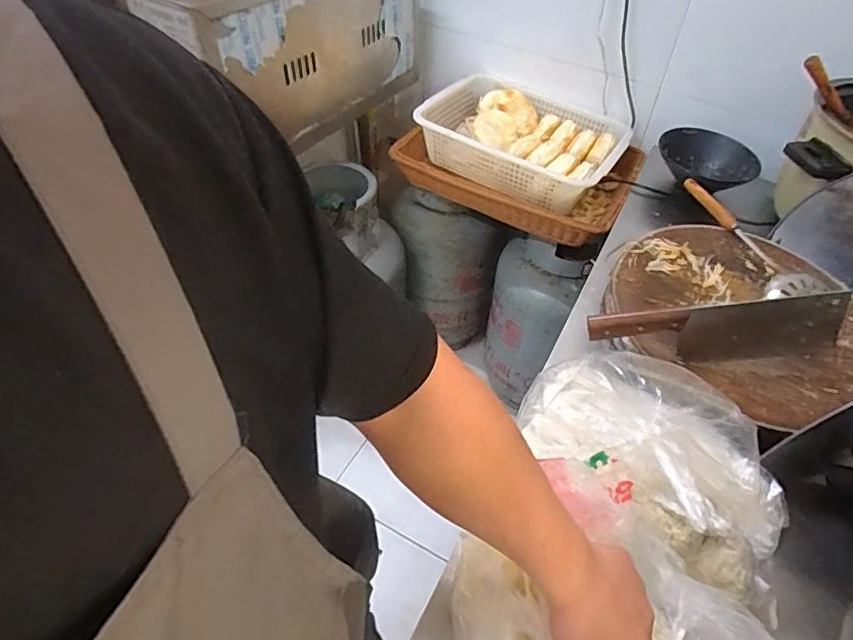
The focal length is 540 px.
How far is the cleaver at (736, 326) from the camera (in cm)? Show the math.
Opposite edges: (589, 338), (846, 311)
Physical size: about 32.8 cm
Size in pixels = sqrt((846 - 589)^2 + (338 - 311)^2) = 258 px
Distance from the camera = focal length * physical size / size in pixels = 540 * 32.8 / 258 = 68.7 cm
